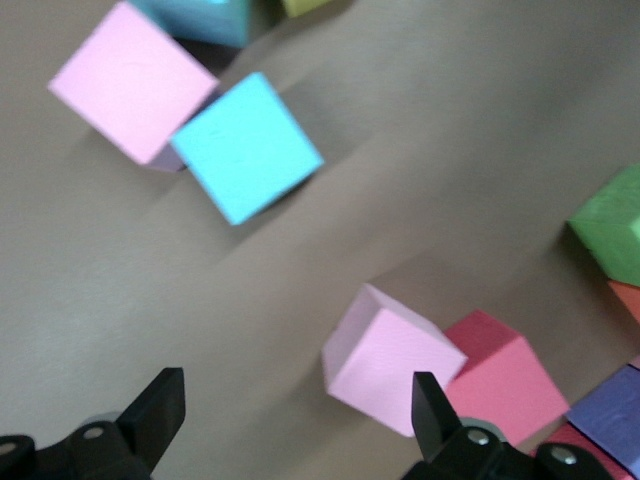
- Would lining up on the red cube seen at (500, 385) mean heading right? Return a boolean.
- true
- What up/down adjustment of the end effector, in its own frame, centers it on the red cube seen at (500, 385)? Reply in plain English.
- The TCP, moving up or down in the tool frame to center on the red cube seen at (500, 385), needs to go 0.028 meters down.
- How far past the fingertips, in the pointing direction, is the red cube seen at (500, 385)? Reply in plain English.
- The gripper's remaining advance to be level with the red cube seen at (500, 385) is 0.065 meters.
